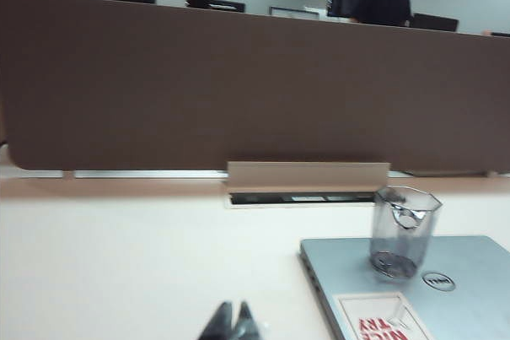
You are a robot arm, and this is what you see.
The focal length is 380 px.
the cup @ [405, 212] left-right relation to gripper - right
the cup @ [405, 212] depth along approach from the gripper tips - 31.4 centimetres
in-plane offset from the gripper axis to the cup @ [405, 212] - 16.8 centimetres to the right / 19.8 centimetres down
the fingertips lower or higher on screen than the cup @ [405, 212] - lower
